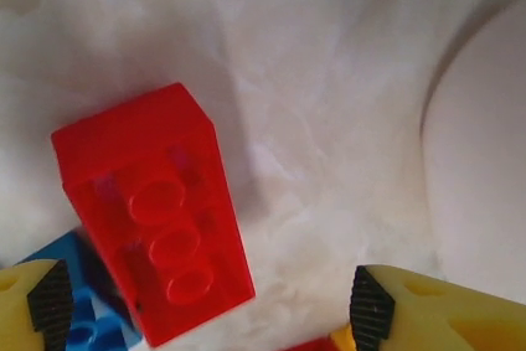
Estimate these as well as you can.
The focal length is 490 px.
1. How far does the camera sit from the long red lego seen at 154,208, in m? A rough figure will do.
The camera is separated from the long red lego seen at 154,208 by 0.11 m.
